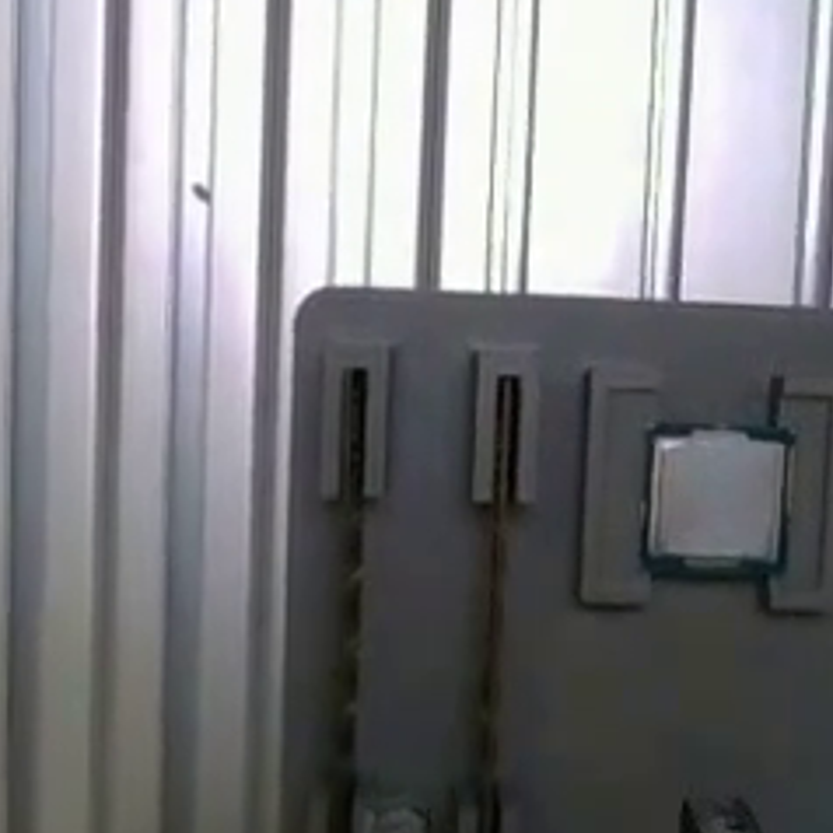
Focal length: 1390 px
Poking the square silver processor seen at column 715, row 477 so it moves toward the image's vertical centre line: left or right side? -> right
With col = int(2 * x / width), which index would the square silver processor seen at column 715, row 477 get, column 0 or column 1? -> column 1
